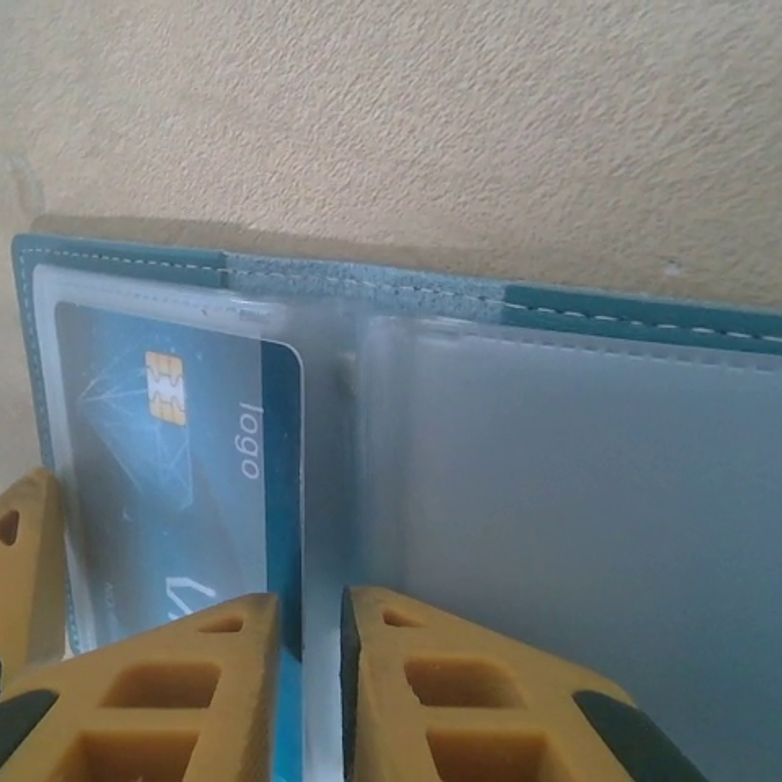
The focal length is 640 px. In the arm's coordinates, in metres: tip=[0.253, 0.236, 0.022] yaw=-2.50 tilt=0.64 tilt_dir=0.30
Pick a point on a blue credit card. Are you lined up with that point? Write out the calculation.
Blue credit card: at (186, 424)
Where the gripper would land if lowered straight down: (328, 607)
Gap right in the image ~ -0.025 m
Gap up in the image ~ 0.025 m
Image right, in the arm's axes = (cos(yaw), sin(yaw)) = (cos(-2.50), sin(-2.50)) = (-0.801, -0.598)
Image up, in the arm's axes = (-sin(yaw), cos(yaw)) = (0.598, -0.801)
Move = gap right * image right + gap up * image up = -0.025 * (-0.801, -0.598) + 0.025 * (0.598, -0.801) = (0.035, -0.005) m
Target = tip + move = (0.253, 0.236) + (0.035, -0.005) = (0.288, 0.231) m
Length of the move = sqrt(0.035**2 + (-0.005)**2) = 0.035 m
Lined up (within 0.02 m)? 0.035 >= 0.02, so no
